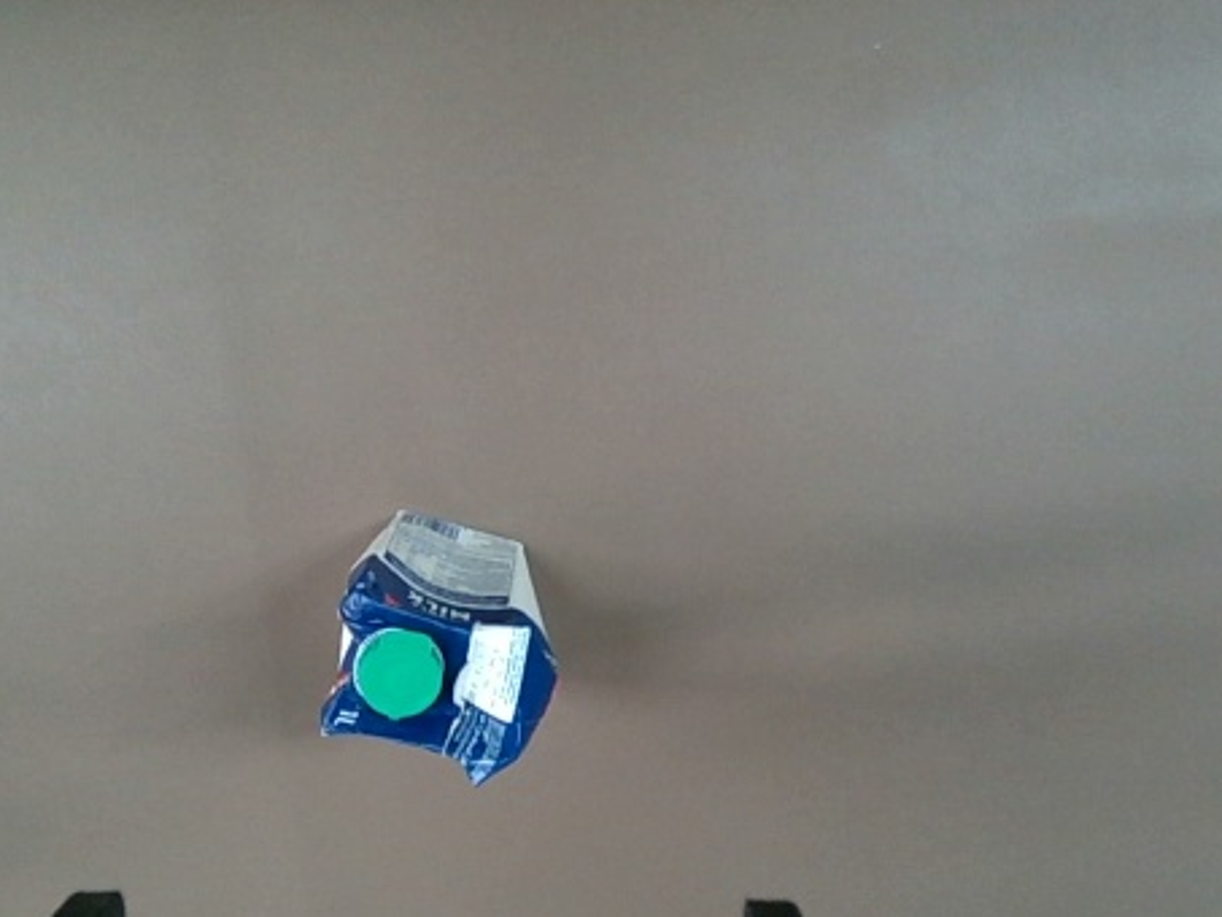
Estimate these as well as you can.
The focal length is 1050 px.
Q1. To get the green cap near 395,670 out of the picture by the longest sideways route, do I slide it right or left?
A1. Right.

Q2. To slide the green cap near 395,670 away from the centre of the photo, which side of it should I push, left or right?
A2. Right.

